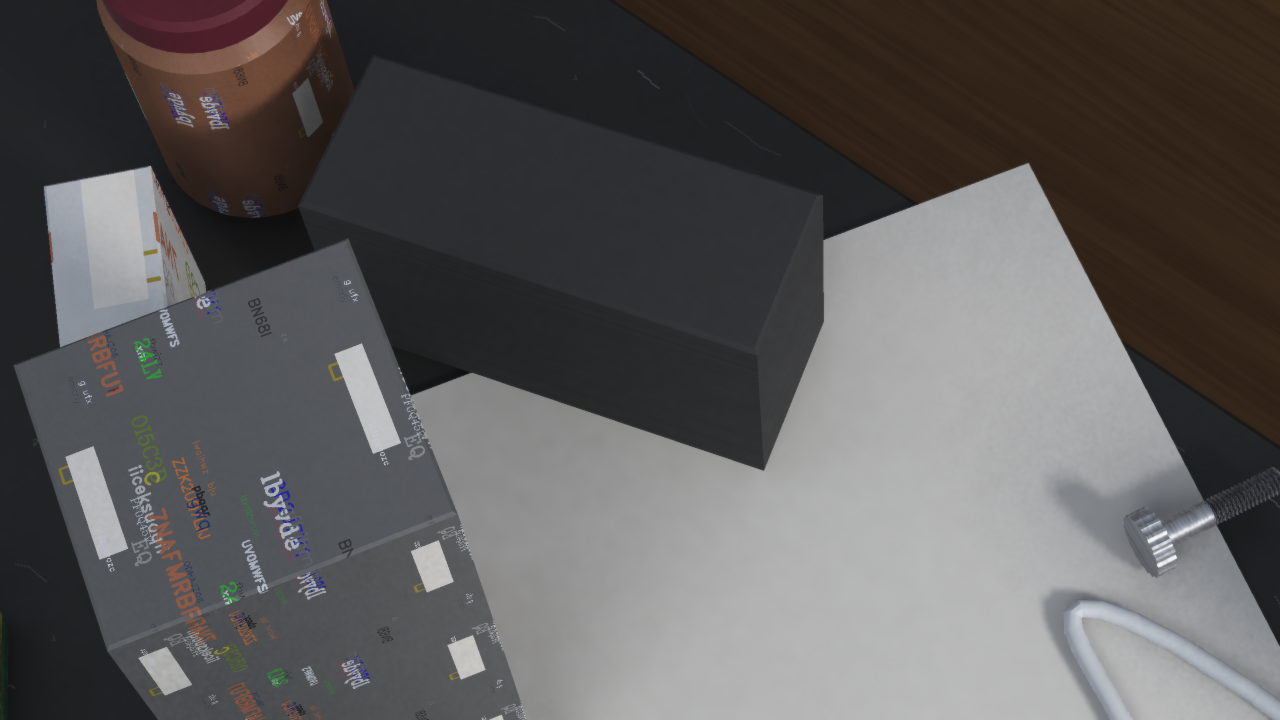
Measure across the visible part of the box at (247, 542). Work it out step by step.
Physical span ≈ 7.7 cm
Endpoints: (89, 596), (442, 477)
Span in the image = sqrt((442 - 89)^2 + (596 - 477)^2) = 373 px
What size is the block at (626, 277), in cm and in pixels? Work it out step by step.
Physical span ≈ 15.2 cm
Endpoints: (314, 173), (815, 340)
Span in the image = sqrt((815 - 314)^2 + (340 - 173)^2) = 528 px
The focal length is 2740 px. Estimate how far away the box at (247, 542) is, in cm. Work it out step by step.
Distance = focal length * physical span / span in the image = 2740 * 7.7 / 373 = 56.6 cm
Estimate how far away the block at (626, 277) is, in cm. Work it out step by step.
Distance = focal length * physical span / span in the image = 2740 * 15.2 / 528 = 78.9 cm
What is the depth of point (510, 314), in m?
0.76
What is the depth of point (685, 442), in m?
0.80
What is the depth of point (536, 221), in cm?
73.9
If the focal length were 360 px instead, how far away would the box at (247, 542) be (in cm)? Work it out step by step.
Distance = focal length * physical span / span in the image = 360 * 7.7 / 373 = 7.4 cm
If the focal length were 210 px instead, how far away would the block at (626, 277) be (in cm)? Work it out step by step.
Distance = focal length * physical span / span in the image = 210 * 15.2 / 528 = 6.0 cm
